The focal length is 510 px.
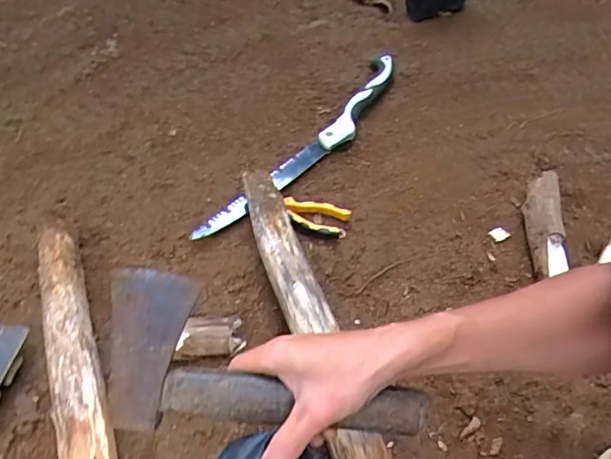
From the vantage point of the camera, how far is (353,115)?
86.6 centimetres

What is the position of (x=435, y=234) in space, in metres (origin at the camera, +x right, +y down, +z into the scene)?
(0.189, 0.007, 0.734)

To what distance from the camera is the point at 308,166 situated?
0.806 metres

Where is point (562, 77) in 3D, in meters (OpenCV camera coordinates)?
(0.530, -0.313, 1.046)

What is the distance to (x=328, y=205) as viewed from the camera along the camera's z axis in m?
0.748

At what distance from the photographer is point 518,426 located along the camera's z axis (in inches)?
21.50

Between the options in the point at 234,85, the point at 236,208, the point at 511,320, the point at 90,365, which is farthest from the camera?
the point at 234,85

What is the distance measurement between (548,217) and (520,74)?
1.518ft

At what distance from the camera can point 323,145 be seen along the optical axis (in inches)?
32.64

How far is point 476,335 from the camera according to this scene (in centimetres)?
40.0

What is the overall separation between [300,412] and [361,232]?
0.390m

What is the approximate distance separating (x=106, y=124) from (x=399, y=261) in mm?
567

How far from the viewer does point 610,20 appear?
1.198m

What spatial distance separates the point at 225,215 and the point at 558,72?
0.779m

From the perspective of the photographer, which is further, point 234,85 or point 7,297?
point 234,85

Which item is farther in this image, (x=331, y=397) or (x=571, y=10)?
(x=571, y=10)

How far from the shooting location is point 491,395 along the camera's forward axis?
0.569 metres

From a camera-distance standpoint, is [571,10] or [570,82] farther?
[571,10]

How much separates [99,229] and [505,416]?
0.586m

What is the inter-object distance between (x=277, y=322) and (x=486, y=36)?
0.861 metres

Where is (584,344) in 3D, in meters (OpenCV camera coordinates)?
(0.227, 0.093, 0.412)

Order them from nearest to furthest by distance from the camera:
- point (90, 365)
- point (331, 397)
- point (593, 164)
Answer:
point (331, 397)
point (90, 365)
point (593, 164)

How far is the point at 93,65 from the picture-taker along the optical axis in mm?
1024
